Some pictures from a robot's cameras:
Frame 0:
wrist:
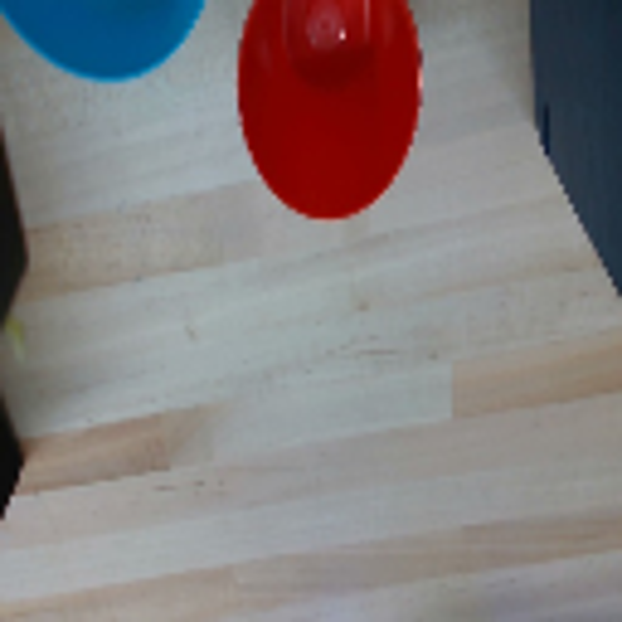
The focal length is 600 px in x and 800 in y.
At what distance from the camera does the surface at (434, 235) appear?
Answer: 346 mm
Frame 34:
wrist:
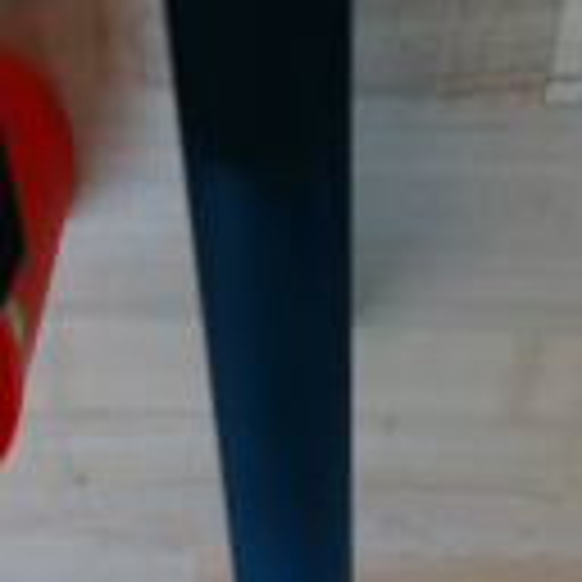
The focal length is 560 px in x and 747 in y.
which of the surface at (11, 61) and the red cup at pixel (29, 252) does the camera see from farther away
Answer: the surface at (11, 61)
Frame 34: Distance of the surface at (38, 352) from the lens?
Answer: 235 mm
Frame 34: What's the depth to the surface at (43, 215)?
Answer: 167 mm
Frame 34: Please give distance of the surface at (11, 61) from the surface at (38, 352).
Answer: 94 mm
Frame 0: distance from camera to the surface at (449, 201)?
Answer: 339 mm
